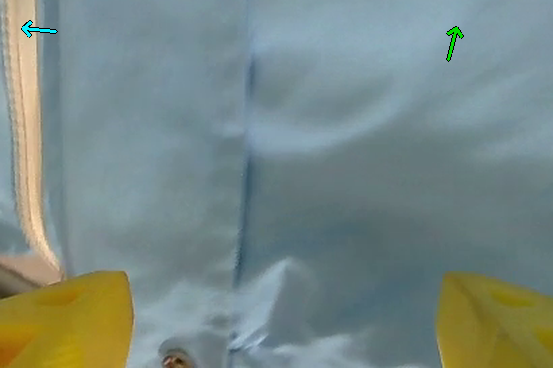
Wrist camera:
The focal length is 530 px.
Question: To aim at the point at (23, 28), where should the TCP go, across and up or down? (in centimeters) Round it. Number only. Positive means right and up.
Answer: [-8, +2]

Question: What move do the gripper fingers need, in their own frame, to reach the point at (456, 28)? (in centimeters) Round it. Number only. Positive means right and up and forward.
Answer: [+4, +3, +5]

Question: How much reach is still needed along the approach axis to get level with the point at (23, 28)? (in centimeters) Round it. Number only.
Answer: 8

